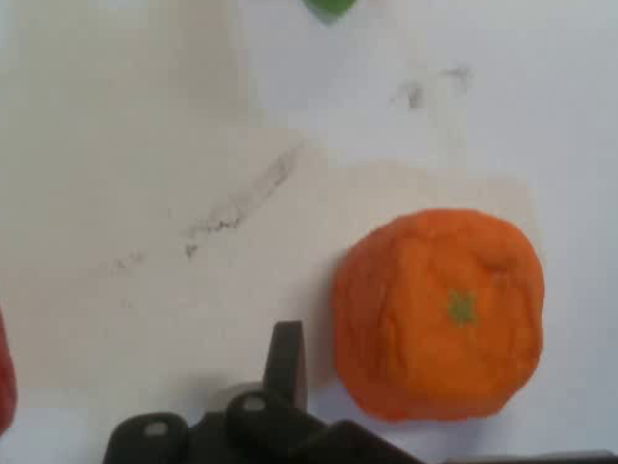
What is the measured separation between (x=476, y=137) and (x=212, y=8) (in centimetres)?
10.3

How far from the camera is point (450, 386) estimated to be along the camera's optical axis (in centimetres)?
19.5

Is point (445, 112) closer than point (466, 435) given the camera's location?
No

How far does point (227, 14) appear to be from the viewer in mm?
258

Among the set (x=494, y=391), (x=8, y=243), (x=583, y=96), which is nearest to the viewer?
(x=494, y=391)

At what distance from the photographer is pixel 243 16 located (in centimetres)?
25.9

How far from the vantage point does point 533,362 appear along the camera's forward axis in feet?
0.669

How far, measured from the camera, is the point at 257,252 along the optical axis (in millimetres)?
242

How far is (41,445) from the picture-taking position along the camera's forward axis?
0.217 metres

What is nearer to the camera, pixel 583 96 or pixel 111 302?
pixel 111 302

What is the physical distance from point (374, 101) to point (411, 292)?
0.090 meters

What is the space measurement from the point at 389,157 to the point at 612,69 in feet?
0.326

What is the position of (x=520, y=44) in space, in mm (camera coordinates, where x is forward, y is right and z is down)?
(280, 79, -71)

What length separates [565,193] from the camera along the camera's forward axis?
269 millimetres

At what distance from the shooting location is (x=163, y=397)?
0.226m

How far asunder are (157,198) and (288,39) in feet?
0.240

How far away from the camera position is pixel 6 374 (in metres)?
0.177

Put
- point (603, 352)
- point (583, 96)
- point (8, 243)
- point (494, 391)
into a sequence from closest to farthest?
point (494, 391) → point (8, 243) → point (603, 352) → point (583, 96)

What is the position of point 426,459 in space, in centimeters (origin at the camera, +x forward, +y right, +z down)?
(23.8, 3.7, 7.1)

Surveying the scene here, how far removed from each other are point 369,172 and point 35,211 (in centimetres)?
10.7

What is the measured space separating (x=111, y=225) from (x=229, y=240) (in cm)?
3.6

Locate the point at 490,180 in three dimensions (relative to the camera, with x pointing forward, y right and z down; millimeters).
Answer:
(265, 64, -18)

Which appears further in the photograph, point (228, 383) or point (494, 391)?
point (228, 383)
